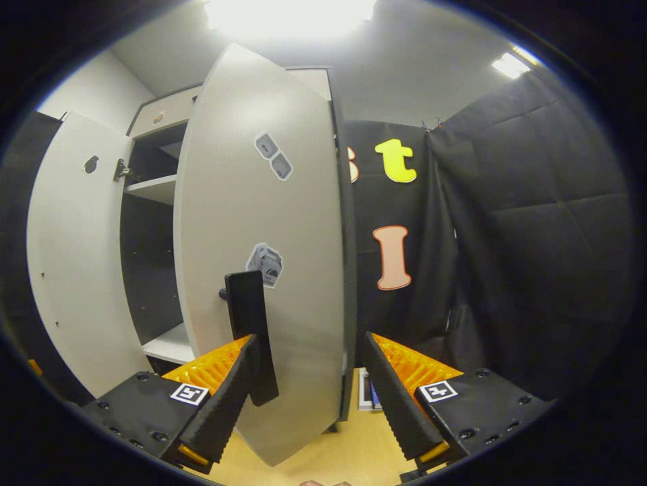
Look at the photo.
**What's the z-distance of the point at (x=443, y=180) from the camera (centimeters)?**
86 centimeters.

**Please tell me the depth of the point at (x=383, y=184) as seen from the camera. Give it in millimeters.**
860 millimeters.

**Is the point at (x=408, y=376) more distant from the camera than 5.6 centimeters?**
Yep.

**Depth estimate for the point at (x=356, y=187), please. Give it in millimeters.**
836 millimeters.

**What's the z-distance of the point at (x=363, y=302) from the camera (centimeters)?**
79 centimeters.

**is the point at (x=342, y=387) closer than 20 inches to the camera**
Yep.

